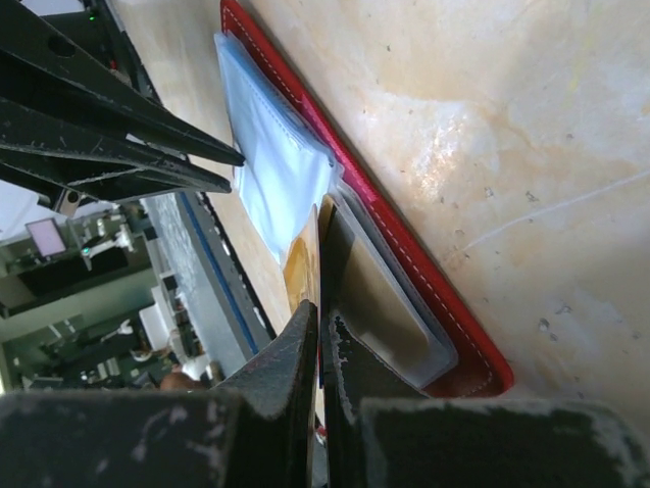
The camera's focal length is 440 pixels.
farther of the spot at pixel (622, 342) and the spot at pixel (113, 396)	spot at pixel (622, 342)
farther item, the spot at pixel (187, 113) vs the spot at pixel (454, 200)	spot at pixel (187, 113)
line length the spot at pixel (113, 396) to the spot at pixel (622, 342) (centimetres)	7.8
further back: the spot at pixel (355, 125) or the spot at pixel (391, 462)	spot at pixel (355, 125)
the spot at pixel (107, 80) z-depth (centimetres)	18.1
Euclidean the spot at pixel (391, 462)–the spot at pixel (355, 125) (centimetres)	10.6
